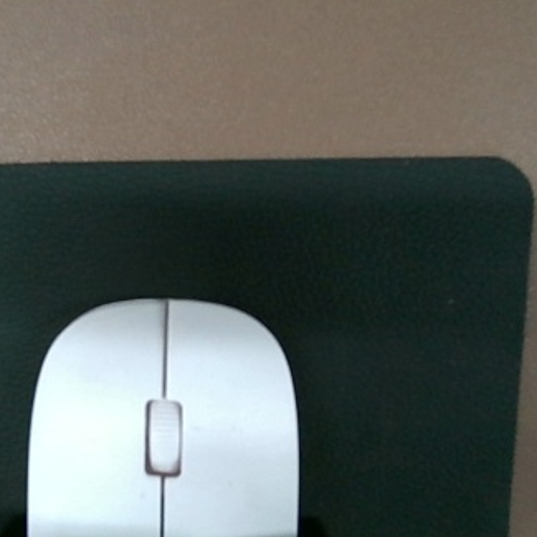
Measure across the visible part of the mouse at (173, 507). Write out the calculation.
Real span ≈ 5.8 cm
Edges: (27, 507), (298, 507)
Span in the image = 298 − 27 = 271 px
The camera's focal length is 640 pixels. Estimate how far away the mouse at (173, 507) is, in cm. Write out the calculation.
Distance from the camera = focal length × real span ÷ span in the image = 640 × 5.8 ÷ 271 = 13.7 cm
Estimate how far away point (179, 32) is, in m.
0.14
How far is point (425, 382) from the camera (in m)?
0.15
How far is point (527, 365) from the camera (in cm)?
15.2
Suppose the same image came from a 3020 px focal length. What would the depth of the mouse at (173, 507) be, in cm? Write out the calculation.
Distance from the camera = focal length × real span ÷ span in the image = 3020 × 5.8 ÷ 271 = 64.6 cm
